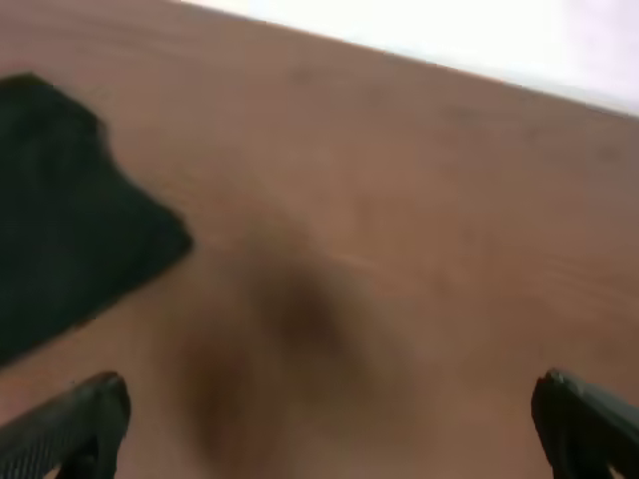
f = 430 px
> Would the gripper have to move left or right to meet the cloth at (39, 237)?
left
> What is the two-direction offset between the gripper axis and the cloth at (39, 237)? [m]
left 0.187 meters, down 0.046 meters
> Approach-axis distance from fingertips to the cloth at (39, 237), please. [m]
0.174 meters
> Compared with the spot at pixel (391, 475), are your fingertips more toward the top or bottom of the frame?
top
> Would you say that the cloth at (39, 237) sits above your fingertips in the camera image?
yes
